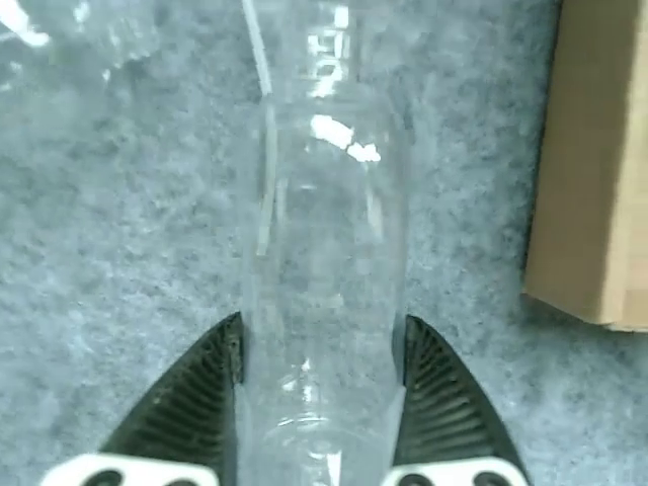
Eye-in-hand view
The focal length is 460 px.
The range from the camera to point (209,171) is 14.3 centimeters.
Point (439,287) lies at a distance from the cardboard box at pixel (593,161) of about 5.8 centimeters.
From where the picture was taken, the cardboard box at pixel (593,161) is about 11.9 centimeters away.
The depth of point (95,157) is 13.9 centimeters.
